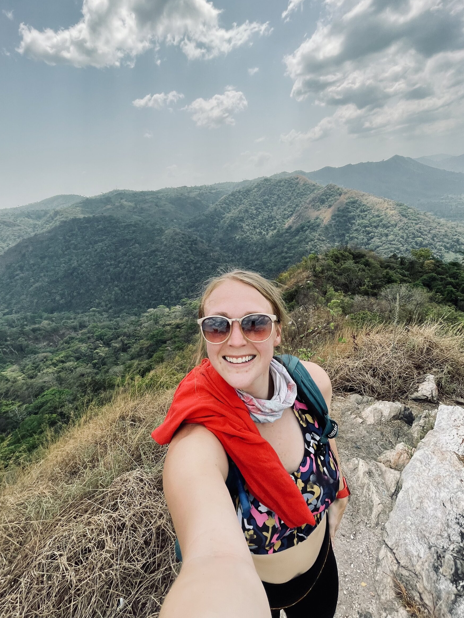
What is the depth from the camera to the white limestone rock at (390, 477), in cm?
220.5
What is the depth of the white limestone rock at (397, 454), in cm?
238.7
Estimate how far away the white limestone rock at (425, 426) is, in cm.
268.0
